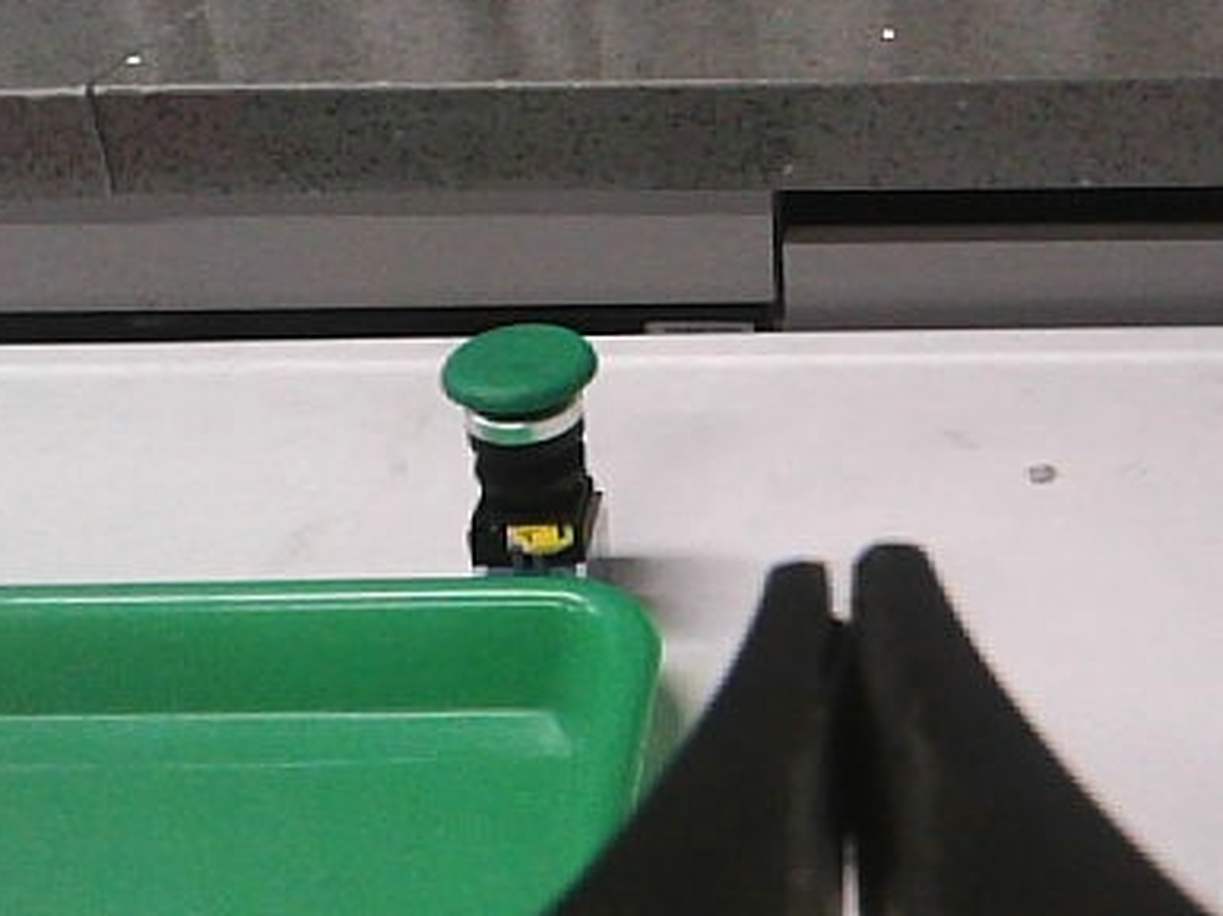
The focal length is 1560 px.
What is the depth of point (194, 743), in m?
0.38
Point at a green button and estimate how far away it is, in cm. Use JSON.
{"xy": [521, 369], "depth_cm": 38.5}
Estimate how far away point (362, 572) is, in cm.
44.2
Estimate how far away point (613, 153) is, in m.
0.53
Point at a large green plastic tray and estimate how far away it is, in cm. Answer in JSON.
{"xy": [191, 806], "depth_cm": 36.1}
